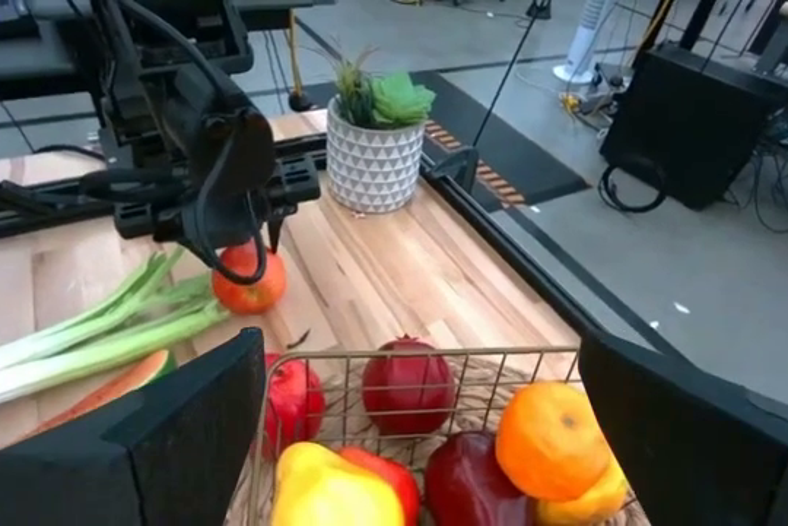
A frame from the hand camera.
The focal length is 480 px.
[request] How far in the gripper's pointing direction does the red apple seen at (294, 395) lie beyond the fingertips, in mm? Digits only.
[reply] 209
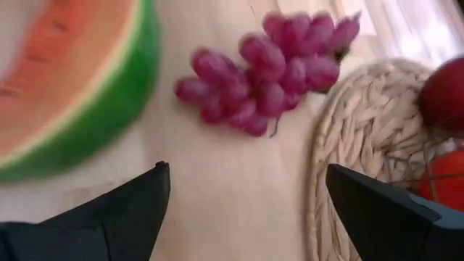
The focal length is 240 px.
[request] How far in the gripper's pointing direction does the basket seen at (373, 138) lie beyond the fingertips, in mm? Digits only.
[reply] 91
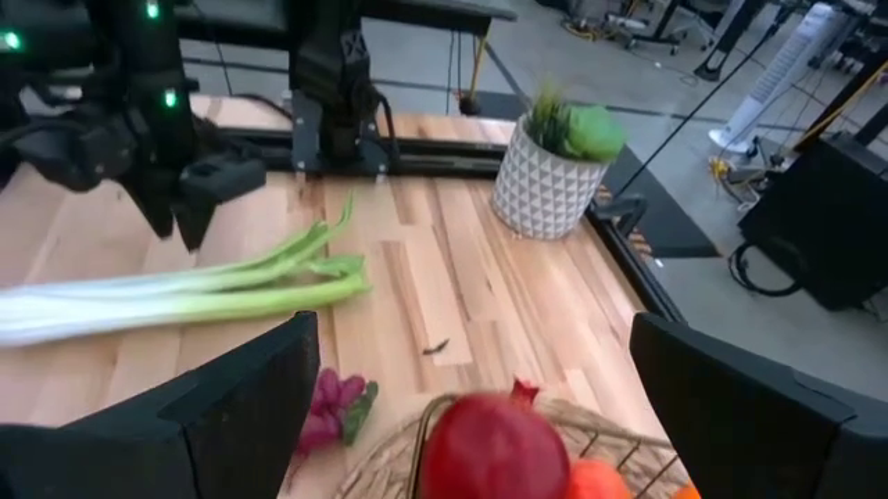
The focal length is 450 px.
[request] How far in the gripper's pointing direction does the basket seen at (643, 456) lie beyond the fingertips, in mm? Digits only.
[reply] 139
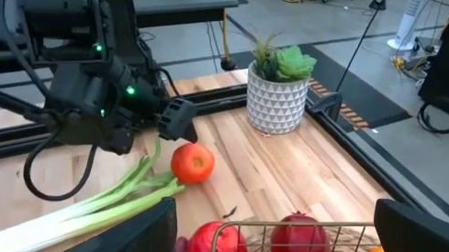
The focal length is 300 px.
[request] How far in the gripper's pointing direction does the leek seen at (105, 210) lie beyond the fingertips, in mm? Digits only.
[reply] 304
